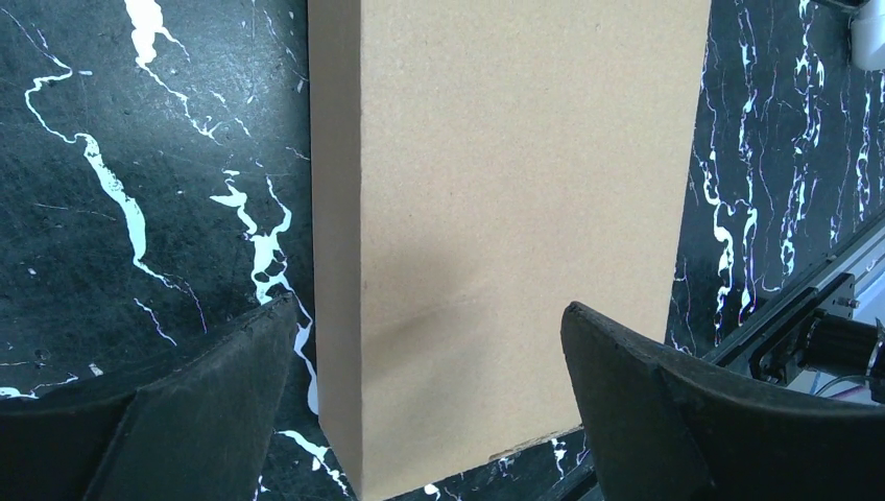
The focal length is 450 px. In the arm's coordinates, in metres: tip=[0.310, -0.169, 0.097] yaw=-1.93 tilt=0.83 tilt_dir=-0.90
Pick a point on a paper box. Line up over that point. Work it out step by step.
Paper box: at (502, 110)
Spot straight below the gripper: (402, 294)
Error right in the picture ≈ 0.041 m
Error up in the picture ≈ 0.068 m
Picture right, in the arm's axes = (cos(yaw), sin(yaw)) = (cos(-1.93), sin(-1.93)) = (-0.352, -0.936)
Picture up, in the arm's axes = (-sin(yaw), cos(yaw)) = (0.936, -0.352)
Move = error right · picture right + error up · picture up = 0.041 · (-0.352, -0.936) + 0.068 · (0.936, -0.352) = (0.049, -0.062) m
Goal = tip + move = (0.310, -0.169) + (0.049, -0.062) = (0.359, -0.231) m
Length of the move = √(0.049² + (-0.062)²) = 0.079 m
Lined up already (within 0.02 m)? 0.079 ≥ 0.02, so no
